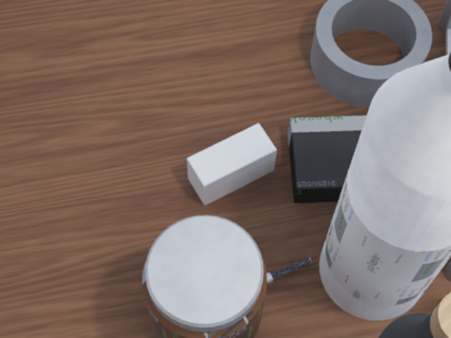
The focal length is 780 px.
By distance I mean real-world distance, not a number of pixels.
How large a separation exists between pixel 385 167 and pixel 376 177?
18 millimetres

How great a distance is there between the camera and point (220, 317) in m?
0.525

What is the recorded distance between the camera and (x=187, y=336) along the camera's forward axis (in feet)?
1.768

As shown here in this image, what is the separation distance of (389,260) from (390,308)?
98 mm

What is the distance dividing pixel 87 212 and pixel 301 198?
0.183 m

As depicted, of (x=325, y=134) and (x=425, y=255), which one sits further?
(x=325, y=134)

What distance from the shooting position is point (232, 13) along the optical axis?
2.518 feet

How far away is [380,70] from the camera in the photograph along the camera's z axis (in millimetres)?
681

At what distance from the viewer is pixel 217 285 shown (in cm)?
53.6

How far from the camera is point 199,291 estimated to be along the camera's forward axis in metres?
0.534

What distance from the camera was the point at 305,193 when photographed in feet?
2.155

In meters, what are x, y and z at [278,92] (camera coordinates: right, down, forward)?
(0.049, -0.071, 0.726)

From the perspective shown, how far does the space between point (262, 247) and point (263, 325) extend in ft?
0.219

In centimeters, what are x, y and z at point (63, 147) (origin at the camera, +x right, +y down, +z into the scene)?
(-14.5, -1.9, 69.8)

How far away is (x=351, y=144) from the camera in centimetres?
66.8

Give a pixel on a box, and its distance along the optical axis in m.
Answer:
(231,163), 0.647 m

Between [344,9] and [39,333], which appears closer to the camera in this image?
[39,333]

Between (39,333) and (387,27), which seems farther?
(387,27)
